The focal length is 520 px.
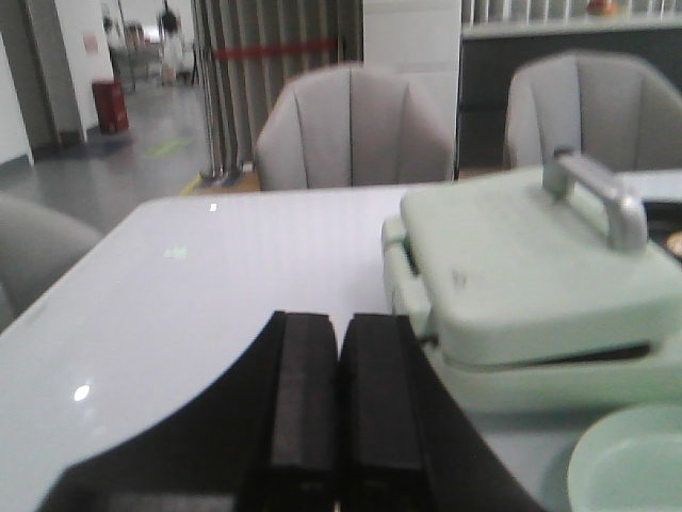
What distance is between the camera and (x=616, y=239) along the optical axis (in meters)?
0.365

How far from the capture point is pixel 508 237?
16.21 inches

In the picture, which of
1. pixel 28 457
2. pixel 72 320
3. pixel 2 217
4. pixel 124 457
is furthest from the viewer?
pixel 2 217

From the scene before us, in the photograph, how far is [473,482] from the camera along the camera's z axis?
0.221 ft

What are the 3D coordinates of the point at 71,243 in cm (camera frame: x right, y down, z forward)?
(-37.9, 1.6, 73.9)

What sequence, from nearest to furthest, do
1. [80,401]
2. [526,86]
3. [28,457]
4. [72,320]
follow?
[28,457] → [80,401] → [72,320] → [526,86]

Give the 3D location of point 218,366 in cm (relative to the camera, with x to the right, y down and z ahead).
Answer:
(-10.9, 11.9, 46.6)

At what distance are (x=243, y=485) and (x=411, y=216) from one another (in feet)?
1.433

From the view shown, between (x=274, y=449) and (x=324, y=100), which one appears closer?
(x=274, y=449)

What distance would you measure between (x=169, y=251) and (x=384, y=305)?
329 millimetres

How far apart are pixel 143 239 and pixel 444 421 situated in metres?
0.747

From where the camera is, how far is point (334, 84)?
1.327 meters

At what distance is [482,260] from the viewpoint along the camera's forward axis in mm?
390

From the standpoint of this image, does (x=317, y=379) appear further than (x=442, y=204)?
No

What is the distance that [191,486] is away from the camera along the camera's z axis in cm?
6.0

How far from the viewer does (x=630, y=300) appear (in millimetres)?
329

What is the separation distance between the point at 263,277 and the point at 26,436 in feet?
0.954

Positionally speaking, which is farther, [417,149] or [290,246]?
[417,149]

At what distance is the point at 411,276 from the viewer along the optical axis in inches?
16.60

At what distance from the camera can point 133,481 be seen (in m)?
0.060

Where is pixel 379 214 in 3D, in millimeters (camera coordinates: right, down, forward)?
(59, -27, 808)

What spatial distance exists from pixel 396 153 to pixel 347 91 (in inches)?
7.96
